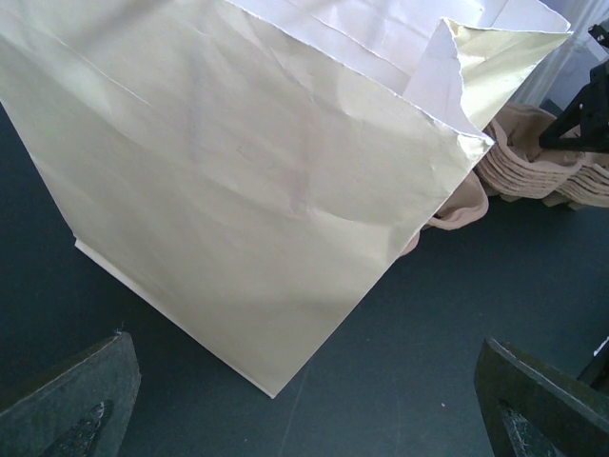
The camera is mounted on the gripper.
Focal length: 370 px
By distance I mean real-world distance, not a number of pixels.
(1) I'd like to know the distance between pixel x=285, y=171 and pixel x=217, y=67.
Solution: about 0.032 m
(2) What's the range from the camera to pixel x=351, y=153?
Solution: about 0.091 m
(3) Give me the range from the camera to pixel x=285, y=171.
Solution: about 0.106 m
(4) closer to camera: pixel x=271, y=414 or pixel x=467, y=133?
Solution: pixel x=467, y=133
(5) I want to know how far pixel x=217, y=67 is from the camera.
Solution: about 0.094 m
